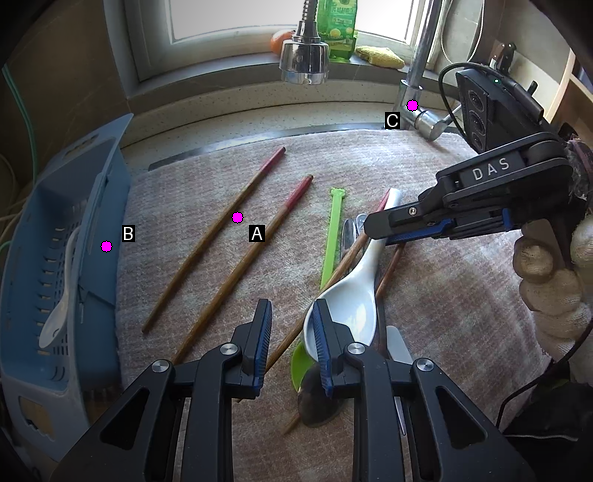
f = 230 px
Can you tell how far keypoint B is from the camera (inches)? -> 6.0 inches.
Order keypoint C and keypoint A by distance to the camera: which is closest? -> Keypoint A.
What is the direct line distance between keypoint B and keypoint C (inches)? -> 16.7 inches.
